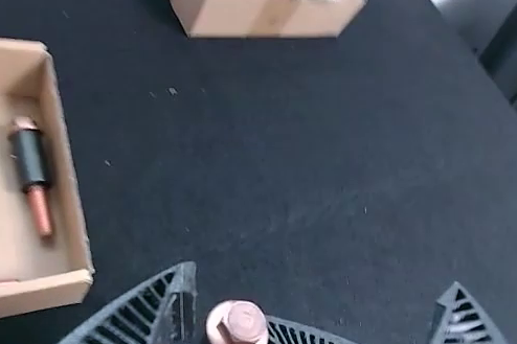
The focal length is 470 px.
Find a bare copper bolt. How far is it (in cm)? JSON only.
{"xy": [237, 334], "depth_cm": 15.1}
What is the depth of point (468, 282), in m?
0.397
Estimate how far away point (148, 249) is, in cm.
30.1
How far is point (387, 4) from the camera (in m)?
0.589
